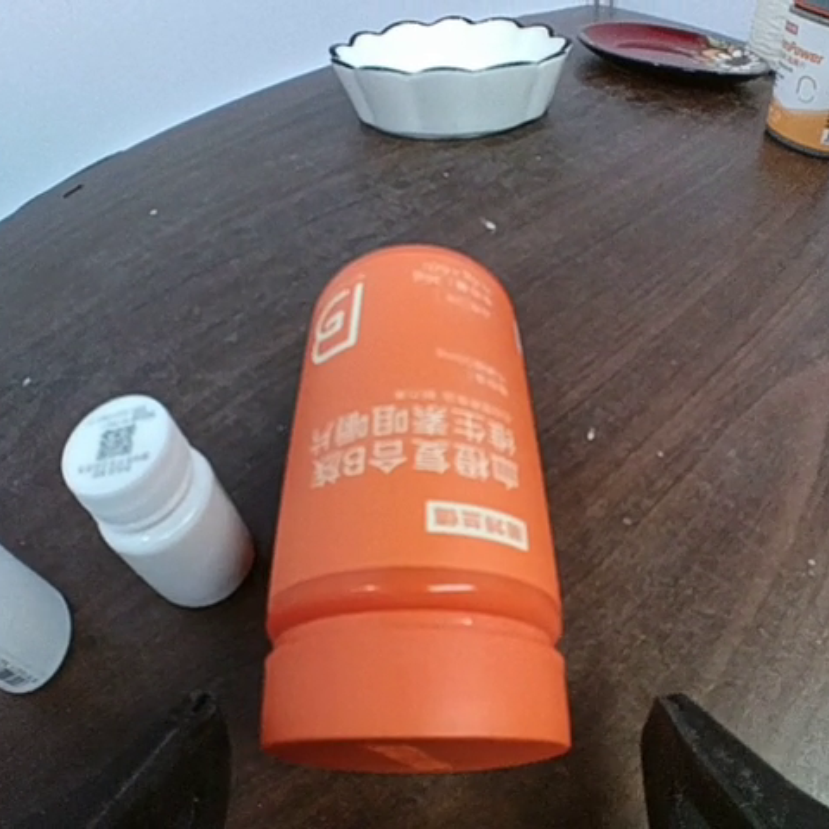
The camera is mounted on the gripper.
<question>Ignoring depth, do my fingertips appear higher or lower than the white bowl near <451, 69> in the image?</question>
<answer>Lower</answer>
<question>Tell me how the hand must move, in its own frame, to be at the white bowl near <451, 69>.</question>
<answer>0.2 in to the right, 5.7 in up, 9.2 in forward</answer>
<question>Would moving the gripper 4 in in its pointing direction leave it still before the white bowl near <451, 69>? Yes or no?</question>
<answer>Yes</answer>
